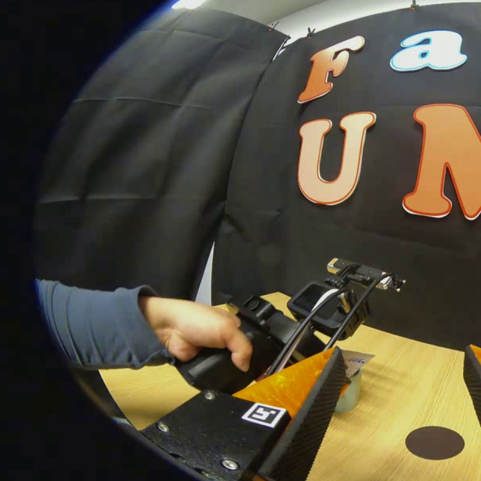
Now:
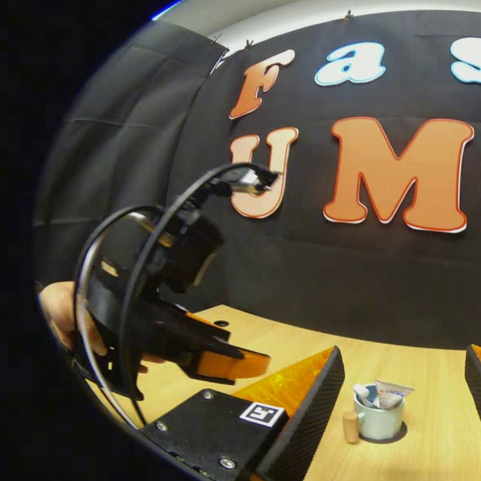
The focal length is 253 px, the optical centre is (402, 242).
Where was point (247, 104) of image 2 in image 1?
[317, 88]
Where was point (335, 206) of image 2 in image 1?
[415, 197]
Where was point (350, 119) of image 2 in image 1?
[434, 106]
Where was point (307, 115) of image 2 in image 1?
[384, 101]
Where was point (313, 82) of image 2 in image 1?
[389, 67]
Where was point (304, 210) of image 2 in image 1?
[381, 200]
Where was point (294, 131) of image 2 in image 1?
[371, 116]
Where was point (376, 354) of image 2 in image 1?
[438, 359]
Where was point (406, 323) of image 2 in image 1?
[477, 330]
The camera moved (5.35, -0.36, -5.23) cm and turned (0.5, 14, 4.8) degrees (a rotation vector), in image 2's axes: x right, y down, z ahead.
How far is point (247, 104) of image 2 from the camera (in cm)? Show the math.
In image 1: (317, 88)
Lens distortion: too large to triangulate
Depth by eye ≈ 65.7 cm
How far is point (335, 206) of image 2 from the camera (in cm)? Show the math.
In image 1: (415, 197)
Lens distortion: too large to triangulate
Depth by eye ≈ 62.8 cm
